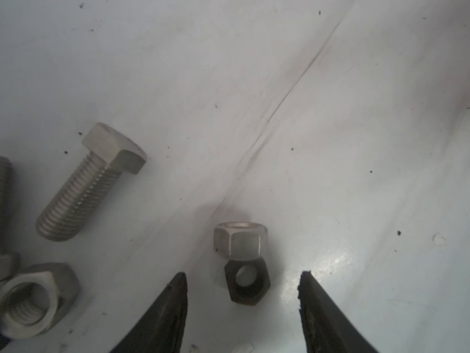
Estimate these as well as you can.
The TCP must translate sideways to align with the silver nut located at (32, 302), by 9.1 cm to the left.
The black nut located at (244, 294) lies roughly 0.6 cm from the fingertips.
